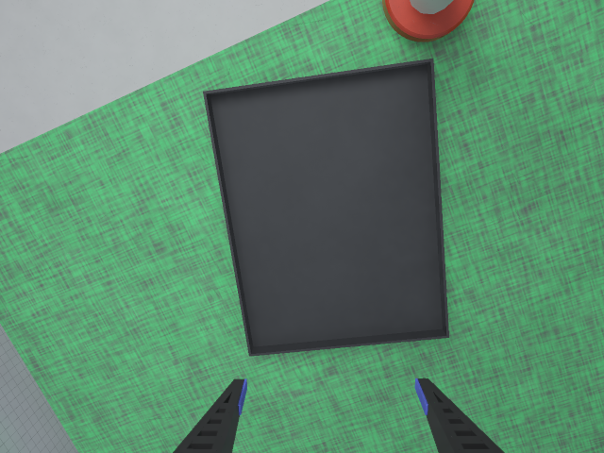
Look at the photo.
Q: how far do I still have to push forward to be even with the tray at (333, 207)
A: Approximately 31.6 cm
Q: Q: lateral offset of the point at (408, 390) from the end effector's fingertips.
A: 11.7 cm to the right
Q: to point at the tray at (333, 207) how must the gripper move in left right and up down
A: 1.7 cm to the right, 1.3 cm up
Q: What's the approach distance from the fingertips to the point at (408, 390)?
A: Approximately 31.2 cm
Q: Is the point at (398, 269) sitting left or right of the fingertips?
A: Right
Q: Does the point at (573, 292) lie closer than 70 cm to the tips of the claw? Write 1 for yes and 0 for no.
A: 1
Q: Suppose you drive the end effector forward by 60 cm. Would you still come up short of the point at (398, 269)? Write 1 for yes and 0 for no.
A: 0
